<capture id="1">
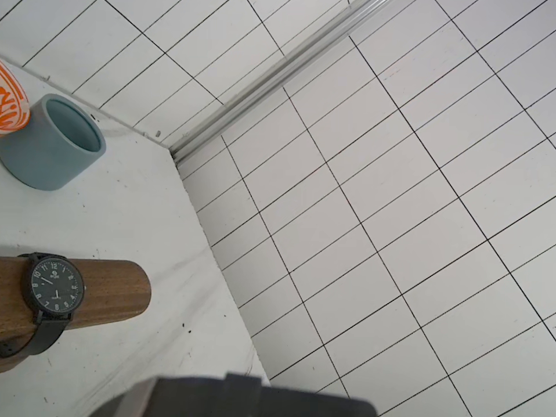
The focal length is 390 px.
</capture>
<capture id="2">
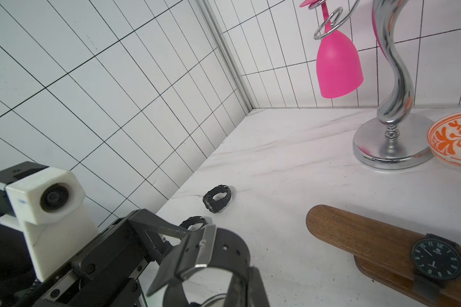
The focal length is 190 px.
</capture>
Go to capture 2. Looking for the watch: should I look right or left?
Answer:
right
